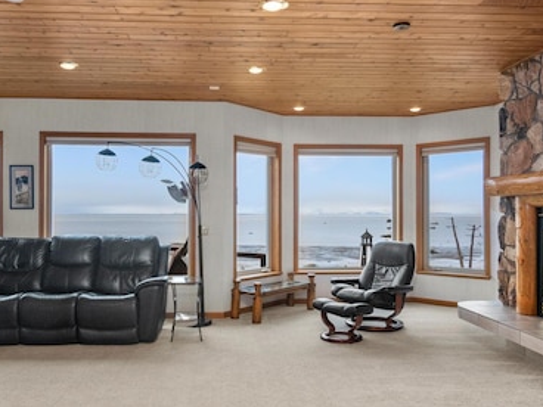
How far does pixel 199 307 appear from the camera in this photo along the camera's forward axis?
5.71 meters

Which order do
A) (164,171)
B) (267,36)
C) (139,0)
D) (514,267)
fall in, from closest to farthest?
(139,0)
(267,36)
(514,267)
(164,171)

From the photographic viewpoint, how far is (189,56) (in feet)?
15.2

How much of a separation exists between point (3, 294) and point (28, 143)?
183 cm

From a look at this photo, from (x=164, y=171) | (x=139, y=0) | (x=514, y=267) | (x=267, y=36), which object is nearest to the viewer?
(x=139, y=0)

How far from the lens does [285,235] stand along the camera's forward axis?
7.37 metres

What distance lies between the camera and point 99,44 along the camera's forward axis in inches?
169

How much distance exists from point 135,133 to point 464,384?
14.4ft

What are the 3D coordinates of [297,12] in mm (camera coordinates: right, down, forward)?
(169, -1277, 3671)

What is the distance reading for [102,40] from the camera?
13.8 ft

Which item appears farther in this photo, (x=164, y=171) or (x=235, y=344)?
(x=164, y=171)

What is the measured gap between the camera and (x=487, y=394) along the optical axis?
12.3 ft

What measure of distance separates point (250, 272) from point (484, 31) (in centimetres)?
410

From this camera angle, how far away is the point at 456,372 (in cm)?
427

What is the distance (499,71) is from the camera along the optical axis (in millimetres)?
5348

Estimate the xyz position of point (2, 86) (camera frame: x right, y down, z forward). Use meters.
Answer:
(-2.83, -1.23, 5.63)

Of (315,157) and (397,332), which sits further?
(315,157)

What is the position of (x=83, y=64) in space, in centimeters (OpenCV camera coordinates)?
(-169, -125, 484)

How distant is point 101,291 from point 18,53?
2.36 meters

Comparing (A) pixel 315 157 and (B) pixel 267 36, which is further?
(A) pixel 315 157

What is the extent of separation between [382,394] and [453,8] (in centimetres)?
260

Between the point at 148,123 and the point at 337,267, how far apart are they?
10.6 ft

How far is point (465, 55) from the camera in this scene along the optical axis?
4775 mm
